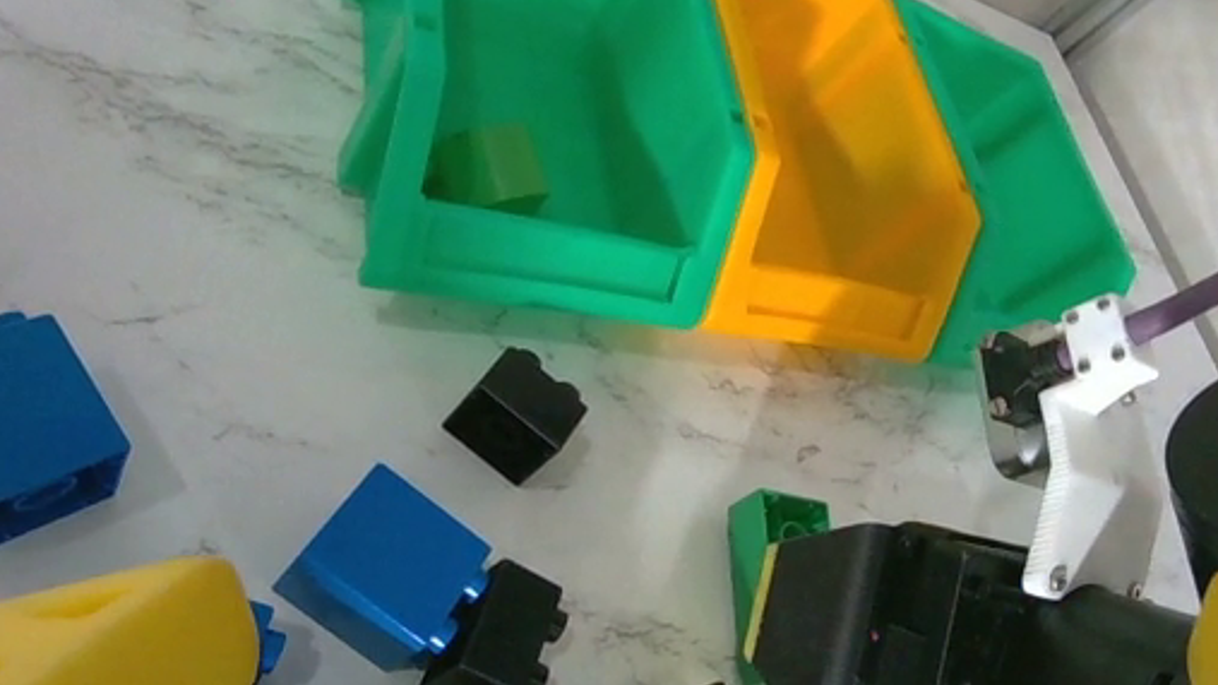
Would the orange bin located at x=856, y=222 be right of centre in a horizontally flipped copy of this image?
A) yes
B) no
B) no
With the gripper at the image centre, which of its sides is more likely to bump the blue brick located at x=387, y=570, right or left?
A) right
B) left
B) left
